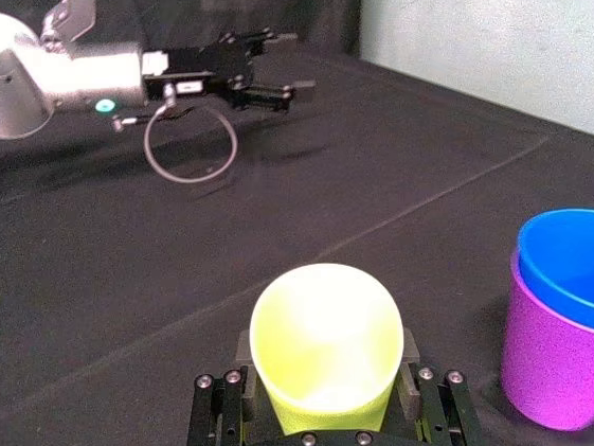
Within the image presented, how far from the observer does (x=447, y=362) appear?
0.235 m

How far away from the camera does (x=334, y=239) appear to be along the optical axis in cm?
33.1

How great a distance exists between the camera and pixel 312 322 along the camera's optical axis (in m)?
0.186

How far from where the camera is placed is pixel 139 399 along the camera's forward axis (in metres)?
0.235

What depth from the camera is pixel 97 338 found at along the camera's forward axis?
0.895ft

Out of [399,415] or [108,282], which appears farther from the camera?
[108,282]

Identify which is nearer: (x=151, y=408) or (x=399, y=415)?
(x=399, y=415)

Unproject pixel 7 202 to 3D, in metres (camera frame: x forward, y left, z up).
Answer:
(0.423, 0.295, 0.021)

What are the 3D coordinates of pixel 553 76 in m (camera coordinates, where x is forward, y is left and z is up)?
(0.697, -0.436, 0.249)

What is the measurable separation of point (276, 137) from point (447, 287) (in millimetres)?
285

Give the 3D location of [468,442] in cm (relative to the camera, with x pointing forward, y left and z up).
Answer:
(13.9, -5.7, -7.3)

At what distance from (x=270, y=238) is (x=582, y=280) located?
0.213 metres

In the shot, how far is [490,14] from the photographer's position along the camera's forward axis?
756 millimetres

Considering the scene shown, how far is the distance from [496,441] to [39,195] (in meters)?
0.450

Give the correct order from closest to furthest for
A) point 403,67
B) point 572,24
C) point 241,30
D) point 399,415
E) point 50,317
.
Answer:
point 399,415 → point 50,317 → point 572,24 → point 241,30 → point 403,67

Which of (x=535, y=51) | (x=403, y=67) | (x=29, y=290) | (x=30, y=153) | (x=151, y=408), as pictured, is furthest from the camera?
(x=403, y=67)

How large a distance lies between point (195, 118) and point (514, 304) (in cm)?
47.3

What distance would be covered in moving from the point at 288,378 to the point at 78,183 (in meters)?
0.358

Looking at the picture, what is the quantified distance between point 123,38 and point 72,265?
0.511 meters

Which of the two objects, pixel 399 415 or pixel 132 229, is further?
pixel 132 229

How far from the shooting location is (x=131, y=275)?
1.045 feet

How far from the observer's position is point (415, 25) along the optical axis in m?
0.926

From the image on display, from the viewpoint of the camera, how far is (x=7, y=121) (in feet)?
1.135
